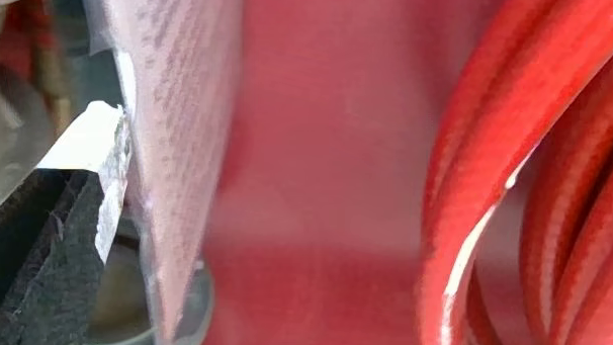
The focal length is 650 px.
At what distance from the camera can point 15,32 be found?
0.819 ft

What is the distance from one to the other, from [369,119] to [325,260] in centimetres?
11.1

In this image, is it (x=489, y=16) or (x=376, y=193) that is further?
(x=376, y=193)

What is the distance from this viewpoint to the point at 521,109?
0.176m

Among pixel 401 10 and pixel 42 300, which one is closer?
pixel 42 300

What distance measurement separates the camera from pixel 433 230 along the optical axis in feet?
0.682

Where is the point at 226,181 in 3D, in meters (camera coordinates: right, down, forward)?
(-0.042, 0.005, 0.347)

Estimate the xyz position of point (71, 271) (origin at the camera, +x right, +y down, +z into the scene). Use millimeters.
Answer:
(-32, 14, 92)

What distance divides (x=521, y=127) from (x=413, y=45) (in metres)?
0.108

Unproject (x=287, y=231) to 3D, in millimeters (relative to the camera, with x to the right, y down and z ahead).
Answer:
(-10, 33, 371)

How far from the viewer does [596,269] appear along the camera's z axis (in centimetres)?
19.3

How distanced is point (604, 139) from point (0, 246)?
0.169m

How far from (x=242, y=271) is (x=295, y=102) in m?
0.137

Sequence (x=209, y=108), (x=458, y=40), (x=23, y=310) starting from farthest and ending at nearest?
1. (x=458, y=40)
2. (x=209, y=108)
3. (x=23, y=310)

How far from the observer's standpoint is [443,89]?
291mm

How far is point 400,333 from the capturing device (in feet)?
1.423

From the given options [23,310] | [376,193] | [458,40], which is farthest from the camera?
[376,193]

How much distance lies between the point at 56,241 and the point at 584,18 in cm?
13.4

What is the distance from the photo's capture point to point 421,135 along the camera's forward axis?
0.311m

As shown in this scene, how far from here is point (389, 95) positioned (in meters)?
0.297

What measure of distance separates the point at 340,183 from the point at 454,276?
0.137 m

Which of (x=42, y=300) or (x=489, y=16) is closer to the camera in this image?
(x=42, y=300)

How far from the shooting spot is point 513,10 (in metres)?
0.193
